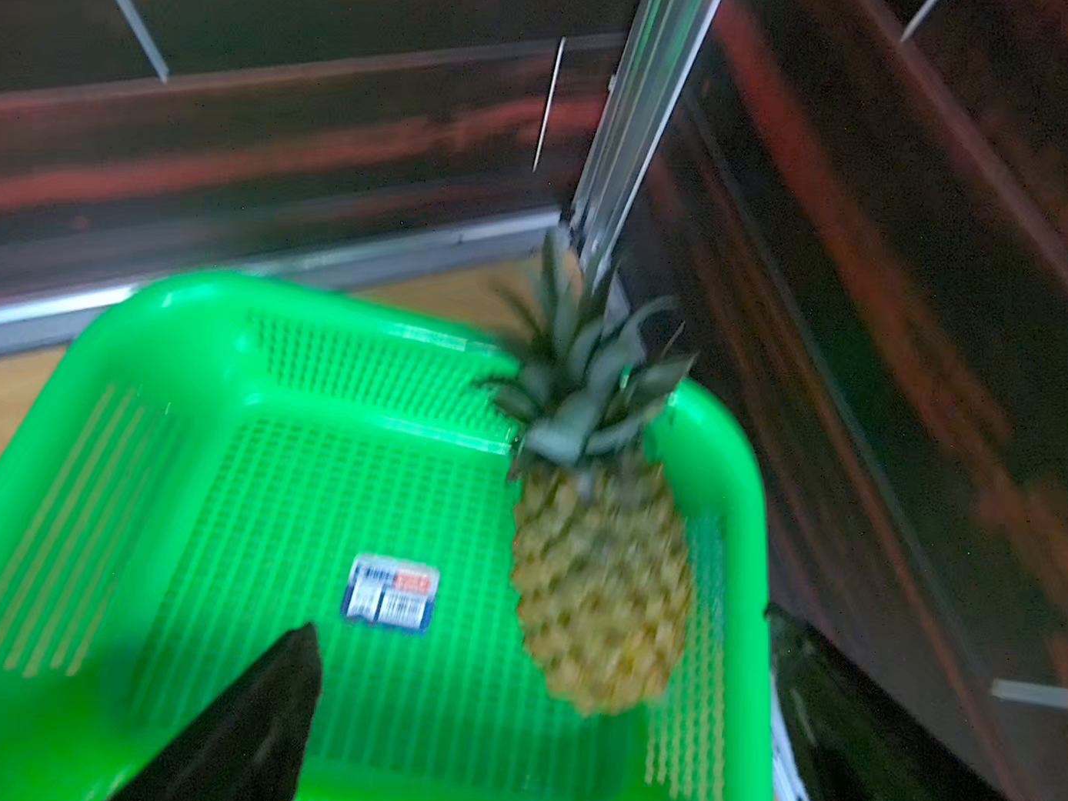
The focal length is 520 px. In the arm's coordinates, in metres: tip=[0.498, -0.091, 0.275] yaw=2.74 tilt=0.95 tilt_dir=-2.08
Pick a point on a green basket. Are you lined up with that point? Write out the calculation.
Green basket: at (145, 525)
Where the gripper would land if lowered straight down: (483, 649)
Gap right in the image ≈ -0.200 m
Gap up in the image ≈ 0.059 m
Image right, in the arm's axes = (cos(yaw), sin(yaw)) = (cos(2.74), sin(2.74)) = (-0.920, 0.391)
Image up, in the arm's axes = (-sin(yaw), cos(yaw)) = (-0.391, -0.920)
Move = gap right · image right + gap up · image up = -0.200 · (-0.920, 0.391) + 0.059 · (-0.391, -0.920) = (0.161, -0.132) m
Goal = tip + move = (0.498, -0.091) + (0.161, -0.132) = (0.659, -0.223) m
Distance to move = √(0.161² + (-0.132)²) = 0.208 m
Lined up (within 0.02 m)? 0.208 ≥ 0.02, so no
